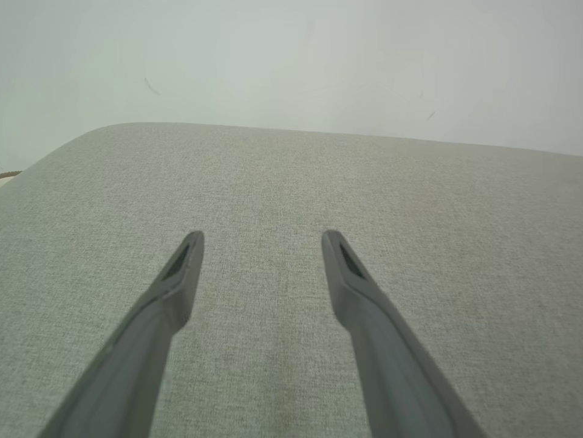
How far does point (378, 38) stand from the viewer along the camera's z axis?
0.52 meters

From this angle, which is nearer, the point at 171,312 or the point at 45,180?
the point at 171,312

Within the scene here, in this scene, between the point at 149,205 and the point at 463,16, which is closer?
the point at 149,205

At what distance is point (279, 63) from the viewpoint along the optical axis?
53.6 cm

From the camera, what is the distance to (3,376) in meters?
0.13

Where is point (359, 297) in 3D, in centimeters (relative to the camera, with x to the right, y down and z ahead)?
(1.7, 2.1, 7.9)

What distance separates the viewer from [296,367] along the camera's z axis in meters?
0.15

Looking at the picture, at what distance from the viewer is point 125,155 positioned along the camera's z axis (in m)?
0.32

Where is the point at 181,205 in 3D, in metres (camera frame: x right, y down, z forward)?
(-0.094, -0.011, 0.243)

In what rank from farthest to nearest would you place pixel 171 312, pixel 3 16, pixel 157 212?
pixel 3 16
pixel 157 212
pixel 171 312

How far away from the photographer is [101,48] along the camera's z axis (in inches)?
19.62

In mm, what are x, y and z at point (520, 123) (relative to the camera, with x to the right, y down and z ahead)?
(437, -183, 606)

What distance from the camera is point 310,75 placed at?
0.55m

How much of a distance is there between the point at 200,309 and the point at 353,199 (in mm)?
165

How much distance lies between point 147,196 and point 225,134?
16.4 cm

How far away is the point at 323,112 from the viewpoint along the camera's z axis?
0.59 metres

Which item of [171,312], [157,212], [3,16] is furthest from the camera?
[3,16]

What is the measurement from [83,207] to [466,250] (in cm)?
31.2

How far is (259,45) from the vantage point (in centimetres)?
51.9

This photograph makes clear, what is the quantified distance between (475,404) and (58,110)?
30.08 inches

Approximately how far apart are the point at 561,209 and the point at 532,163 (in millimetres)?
130

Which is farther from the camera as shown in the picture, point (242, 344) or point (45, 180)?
point (45, 180)

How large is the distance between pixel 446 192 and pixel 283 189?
160 mm
